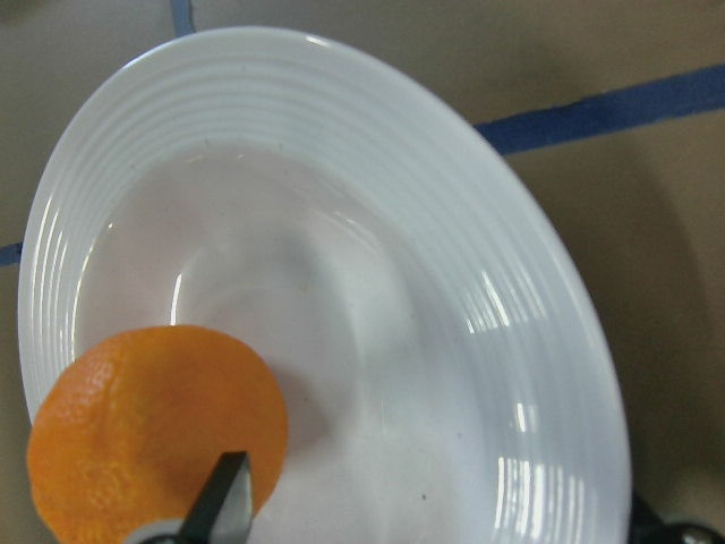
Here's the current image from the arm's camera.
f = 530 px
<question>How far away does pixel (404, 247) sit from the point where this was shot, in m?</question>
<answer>about 0.136m</answer>
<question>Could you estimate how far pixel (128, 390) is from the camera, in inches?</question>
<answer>about 5.6in</answer>
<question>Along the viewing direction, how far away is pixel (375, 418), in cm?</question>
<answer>about 16.7cm</answer>
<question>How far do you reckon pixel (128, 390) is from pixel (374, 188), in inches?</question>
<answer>about 3.4in</answer>
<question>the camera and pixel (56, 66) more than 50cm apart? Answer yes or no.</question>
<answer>no</answer>
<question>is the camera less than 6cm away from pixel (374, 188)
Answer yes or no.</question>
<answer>no</answer>
